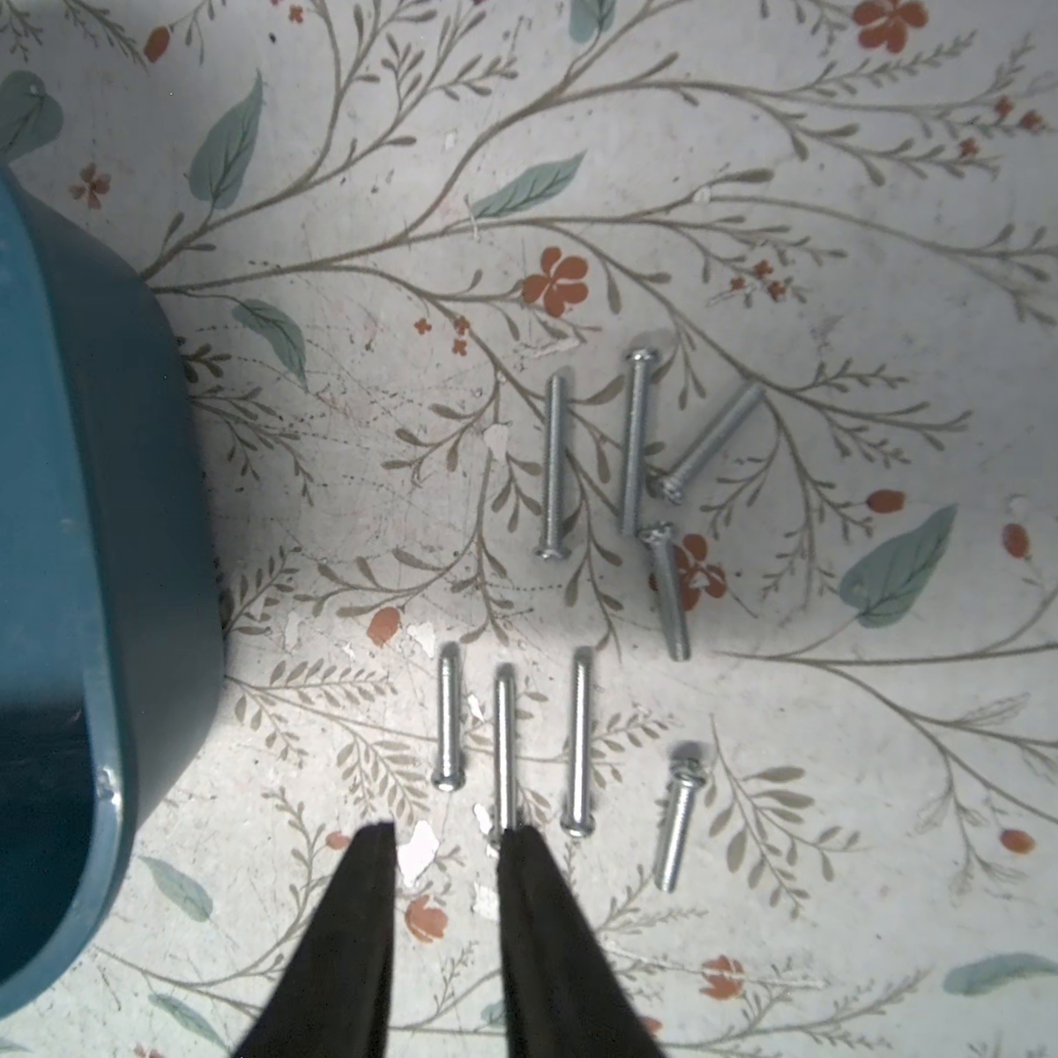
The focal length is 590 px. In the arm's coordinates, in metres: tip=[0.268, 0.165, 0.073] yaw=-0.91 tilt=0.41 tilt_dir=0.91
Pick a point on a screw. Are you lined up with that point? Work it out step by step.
Screw: pixel (668, 487)
Going straight down, the gripper lands at: (486, 703)
Error right in the image ≈ 0.045 m
Error up in the image ≈ 0.055 m
Image right, in the arm's axes = (cos(yaw), sin(yaw)) = (cos(-0.91), sin(-0.91)) = (0.614, -0.790)
Image up, in the arm's axes = (-sin(yaw), cos(yaw)) = (0.790, 0.614)
Move = error right * image right + error up * image up = 0.045 * (0.614, -0.790) + 0.055 * (0.790, 0.614) = (0.071, -0.002) m
New position = tip + move = (0.268, 0.165) + (0.071, -0.002) = (0.339, 0.163) m
Length of the move = sqrt(0.071^2 + (-0.002)^2) = 0.071 m
Lined up (within 0.02 m)? 0.071 >= 0.02, so no
